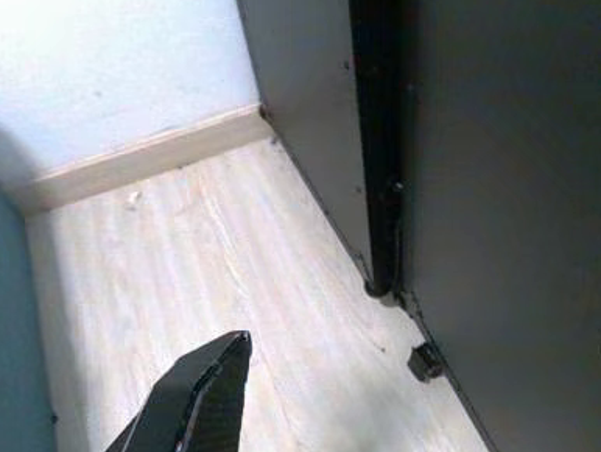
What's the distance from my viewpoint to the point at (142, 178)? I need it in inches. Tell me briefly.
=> From the lens, the point at (142, 178) is about 48.2 inches away.
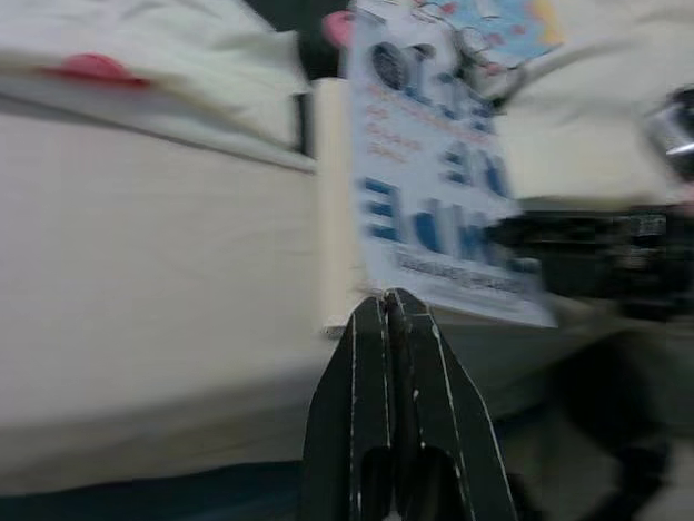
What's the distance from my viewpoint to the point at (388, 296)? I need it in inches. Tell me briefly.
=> From the lens, the point at (388, 296) is about 3.7 inches away.
